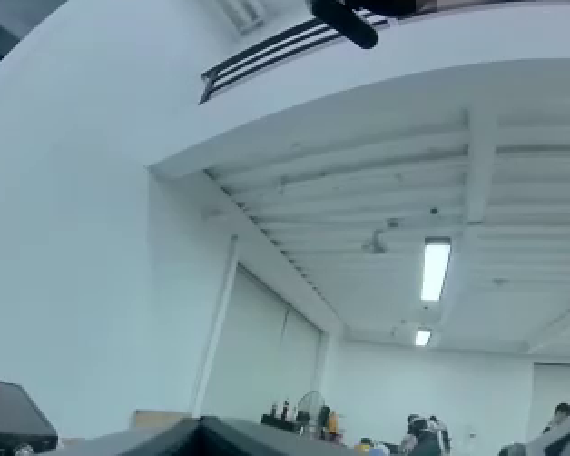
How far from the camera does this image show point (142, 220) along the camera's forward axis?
170.4cm

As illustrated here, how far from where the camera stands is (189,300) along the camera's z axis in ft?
6.702

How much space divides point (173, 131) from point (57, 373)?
5.831 ft

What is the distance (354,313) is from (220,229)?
3.440m

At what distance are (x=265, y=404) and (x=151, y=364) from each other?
2.344m

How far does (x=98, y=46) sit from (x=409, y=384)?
266.25 inches

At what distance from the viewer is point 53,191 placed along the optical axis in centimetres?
115.5

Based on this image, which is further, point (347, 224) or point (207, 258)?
point (347, 224)

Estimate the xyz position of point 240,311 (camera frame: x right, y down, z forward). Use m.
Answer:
(-0.468, 0.921, 2.913)

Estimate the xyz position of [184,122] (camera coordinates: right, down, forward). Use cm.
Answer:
(-66.9, -77.3, 184.4)

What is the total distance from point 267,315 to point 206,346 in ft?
4.598

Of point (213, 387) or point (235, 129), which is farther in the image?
point (213, 387)

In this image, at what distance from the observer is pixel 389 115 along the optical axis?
4.671 ft

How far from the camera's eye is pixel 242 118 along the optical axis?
4.950 feet

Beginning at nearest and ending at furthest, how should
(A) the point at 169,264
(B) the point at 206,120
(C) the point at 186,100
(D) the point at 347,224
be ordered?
(B) the point at 206,120 < (A) the point at 169,264 < (C) the point at 186,100 < (D) the point at 347,224

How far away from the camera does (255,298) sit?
321.0 cm

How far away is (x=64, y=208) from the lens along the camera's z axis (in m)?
1.203

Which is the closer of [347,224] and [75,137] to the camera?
[75,137]

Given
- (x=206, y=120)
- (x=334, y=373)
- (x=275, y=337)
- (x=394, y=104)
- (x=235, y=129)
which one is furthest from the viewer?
(x=334, y=373)

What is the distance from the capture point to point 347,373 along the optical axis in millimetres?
5487

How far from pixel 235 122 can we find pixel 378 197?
127.4cm

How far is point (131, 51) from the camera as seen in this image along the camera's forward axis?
1760 mm

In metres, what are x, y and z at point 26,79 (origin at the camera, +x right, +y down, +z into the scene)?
(-1.330, -0.948, 1.043)
